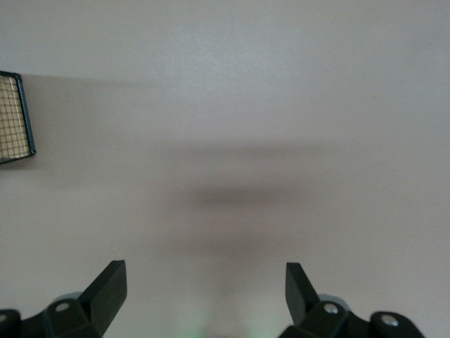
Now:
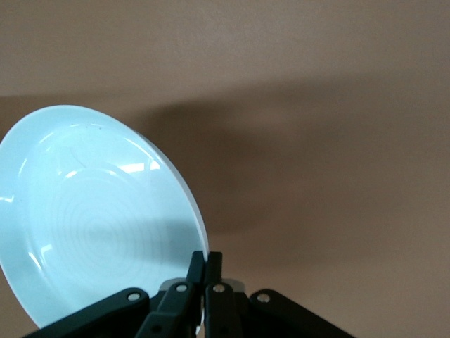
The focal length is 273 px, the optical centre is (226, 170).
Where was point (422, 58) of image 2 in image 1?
[329, 89]
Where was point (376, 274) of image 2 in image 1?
[301, 240]
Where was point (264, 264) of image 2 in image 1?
[220, 225]
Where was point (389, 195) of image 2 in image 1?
[310, 179]
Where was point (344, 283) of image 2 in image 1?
[278, 246]
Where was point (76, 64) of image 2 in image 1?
[108, 61]
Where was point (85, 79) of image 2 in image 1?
[112, 72]
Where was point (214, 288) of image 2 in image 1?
on the gripper
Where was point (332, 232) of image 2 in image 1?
[271, 203]
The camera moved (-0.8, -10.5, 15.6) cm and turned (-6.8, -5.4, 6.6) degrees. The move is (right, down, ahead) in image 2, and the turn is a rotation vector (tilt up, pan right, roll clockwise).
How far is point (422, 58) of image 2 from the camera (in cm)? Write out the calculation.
In image 1: (329, 89)
Lens distortion: small
Corrected for the turn = (329, 89) rotated by (6.8, 5.4, -6.6) degrees = (352, 34)
Disparity in x = 352 - 422 = -70 px
Pixels from centre = 352 - 226 = 126 px
Depth = (focal length * move right - pixels from centre * move ahead) / disparity = (273 * (-0.8) - 126 * 15.6) / (-70) = (-218.4 - 1965.6) / (-70) = -2184 / (-70) = 31.2 cm
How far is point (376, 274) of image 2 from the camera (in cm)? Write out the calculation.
In image 1: (301, 240)
Lens distortion: small
Corrected for the turn = (301, 240) rotated by (6.8, 5.4, -6.6) degrees = (333, 197)
Disparity in y = 197 - 274 = -77 px
Pixels from centre = 197 - 170 = 27 px
Depth = (focal length * move down - pixels from centre * move ahead) / disparity = (273 * (-10.5) - 27 * 15.6) / (-77) = (-2866.5 - 421.2) / (-77) = -3287.7 / (-77) = 42.7 cm
